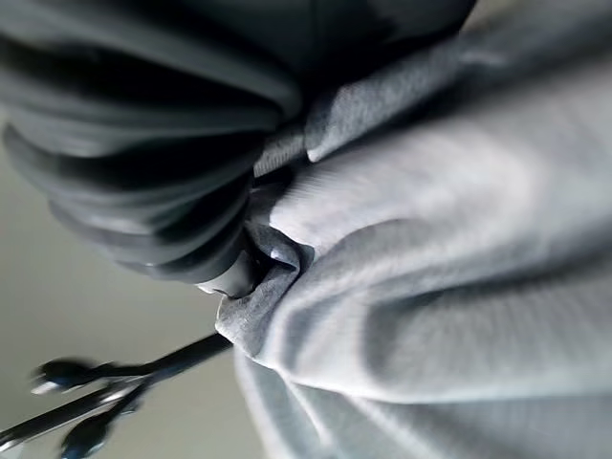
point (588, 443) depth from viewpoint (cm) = 6.4
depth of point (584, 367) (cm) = 6.3
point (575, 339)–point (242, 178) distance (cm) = 8.3
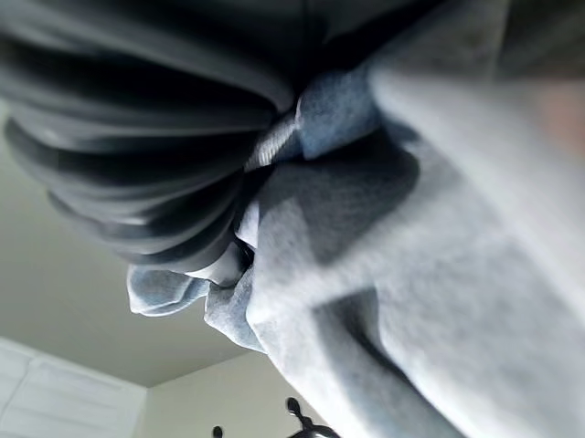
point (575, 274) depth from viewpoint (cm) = 4.6
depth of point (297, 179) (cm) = 7.6
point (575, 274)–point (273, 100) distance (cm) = 6.4
